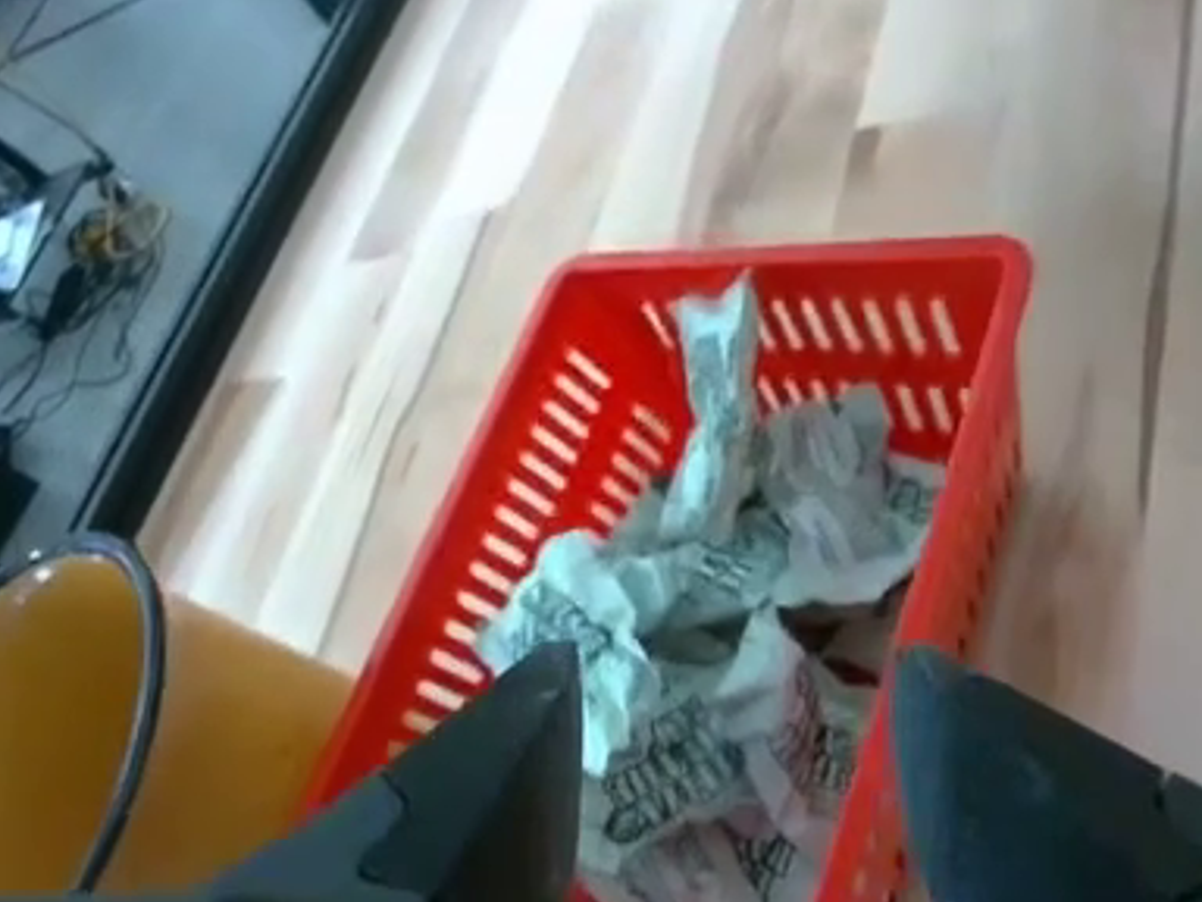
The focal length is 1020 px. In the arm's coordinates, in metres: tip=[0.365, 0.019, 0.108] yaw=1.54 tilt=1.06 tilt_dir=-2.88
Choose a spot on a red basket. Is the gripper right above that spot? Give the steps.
Red basket: pixel (893, 314)
Going straight down, the gripper lands at: (869, 820)
Error right in the picture ≈ 0.017 m
Error up in the picture ≈ 0.102 m
Picture right, in the arm's axes = (cos(yaw), sin(yaw)) = (cos(1.54), sin(1.54)) = (0.031, 1.000)
Picture up, in the arm's axes = (-sin(yaw), cos(yaw)) = (-1.000, 0.031)
Move = error right × picture right + error up × picture up = 0.017 × (0.031, 1.000) + 0.102 × (-1.000, 0.031) = (-0.101, 0.020) m
Target = tip + move = (0.365, 0.019) + (-0.101, 0.020) = (0.264, 0.039) m
Distance to move = √((-0.101)² + 0.020²) = 0.103 m
Lined up (within 0.02 m)? 0.103 ≥ 0.02, so no
